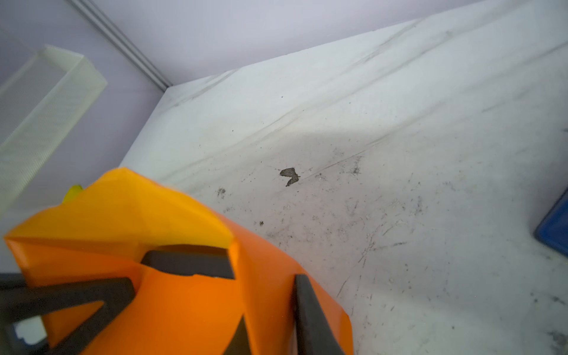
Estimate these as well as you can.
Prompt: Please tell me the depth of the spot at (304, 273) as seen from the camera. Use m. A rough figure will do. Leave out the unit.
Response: 0.10

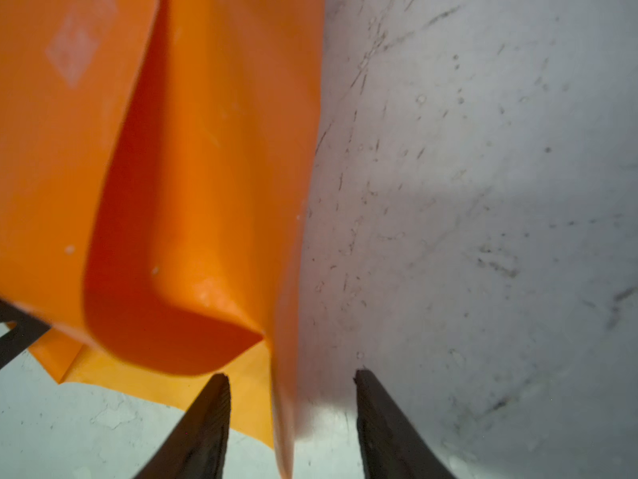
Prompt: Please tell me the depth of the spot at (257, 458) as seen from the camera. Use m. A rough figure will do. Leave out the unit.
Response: 0.13

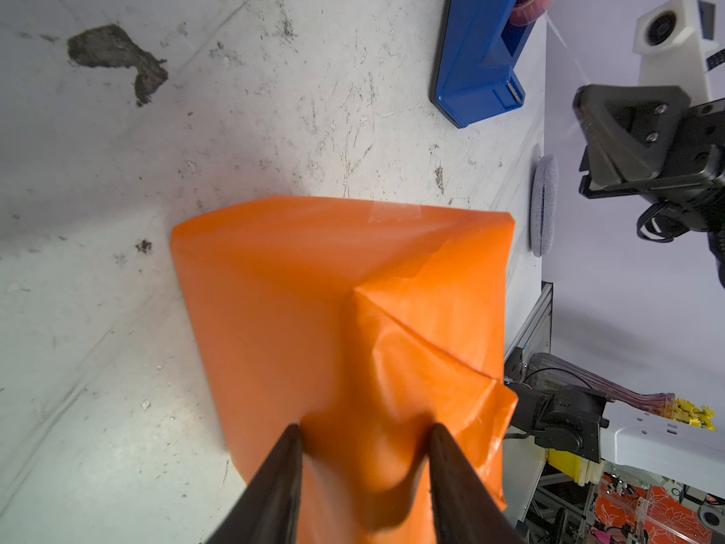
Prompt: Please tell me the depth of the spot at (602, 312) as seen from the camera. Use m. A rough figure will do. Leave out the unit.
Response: 0.64

